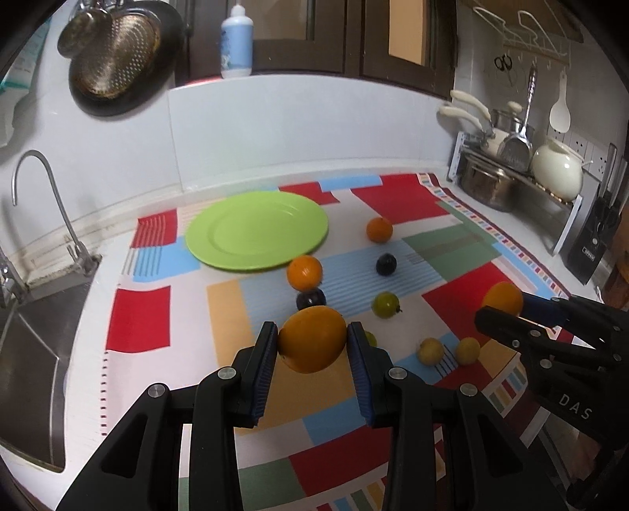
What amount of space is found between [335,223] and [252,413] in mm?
354

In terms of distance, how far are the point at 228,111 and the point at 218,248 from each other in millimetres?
251

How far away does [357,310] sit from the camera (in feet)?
0.84

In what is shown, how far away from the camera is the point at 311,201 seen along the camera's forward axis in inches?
16.09

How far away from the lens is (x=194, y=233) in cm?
33.7

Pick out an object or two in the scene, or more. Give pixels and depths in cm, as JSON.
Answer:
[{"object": "mat", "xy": [137, 318], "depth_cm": 22.6}, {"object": "plate", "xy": [256, 230], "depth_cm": 36.5}]

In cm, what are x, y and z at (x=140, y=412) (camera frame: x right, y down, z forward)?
(-5.2, 4.5, 5.0)

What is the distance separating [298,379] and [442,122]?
0.70 m

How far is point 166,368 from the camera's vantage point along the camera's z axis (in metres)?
0.19

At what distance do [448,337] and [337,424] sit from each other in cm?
15.2

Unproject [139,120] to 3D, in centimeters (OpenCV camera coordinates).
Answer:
(-29.9, -25.5, 28.2)

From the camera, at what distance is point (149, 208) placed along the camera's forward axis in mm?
380

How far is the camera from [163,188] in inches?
15.09

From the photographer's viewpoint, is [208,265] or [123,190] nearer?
[208,265]

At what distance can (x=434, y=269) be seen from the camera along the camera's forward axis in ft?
1.03

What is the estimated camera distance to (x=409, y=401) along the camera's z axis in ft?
0.20

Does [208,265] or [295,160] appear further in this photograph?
[295,160]

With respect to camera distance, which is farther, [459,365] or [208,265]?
[208,265]
